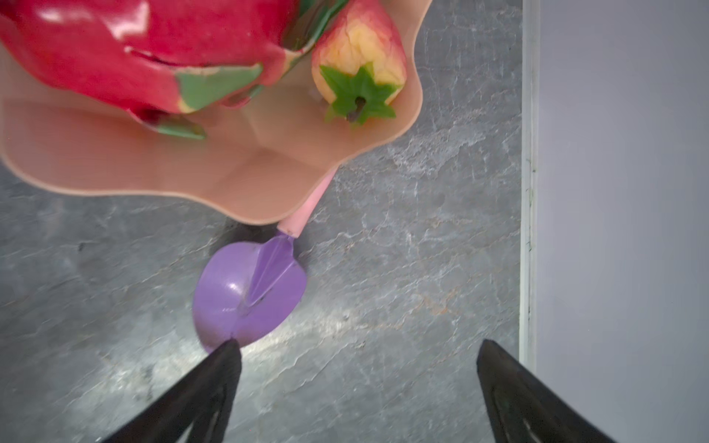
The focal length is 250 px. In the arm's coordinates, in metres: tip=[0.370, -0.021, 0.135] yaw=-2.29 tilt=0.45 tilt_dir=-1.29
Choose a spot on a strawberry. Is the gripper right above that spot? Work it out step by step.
Strawberry: at (358, 68)
Spot straight below the gripper: (319, 264)
Offset right in the picture ≈ 0.011 m
Offset up in the picture ≈ 0.113 m
Picture right, in the arm's axes = (cos(yaw), sin(yaw)) = (cos(-2.29), sin(-2.29)) = (-0.659, -0.752)
Picture up, in the arm's axes = (-sin(yaw), cos(yaw)) = (0.752, -0.659)
Move = offset right * picture right + offset up * picture up = 0.011 * (-0.659, -0.752) + 0.113 * (0.752, -0.659) = (0.078, -0.083) m
New position = tip + move = (0.370, -0.021) + (0.078, -0.083) = (0.448, -0.104) m
Distance to move = sqrt(0.078^2 + (-0.083)^2) = 0.114 m
Lined up (within 0.02 m)? 0.114 >= 0.02, so no
